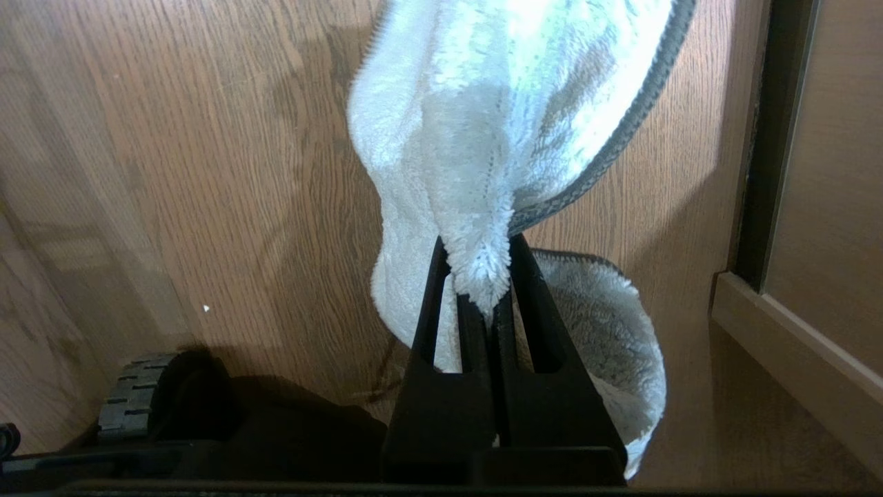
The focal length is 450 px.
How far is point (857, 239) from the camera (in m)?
0.376
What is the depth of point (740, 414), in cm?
59.9
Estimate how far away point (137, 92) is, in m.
0.417
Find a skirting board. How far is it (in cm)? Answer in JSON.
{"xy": [792, 344], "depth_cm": 43.1}
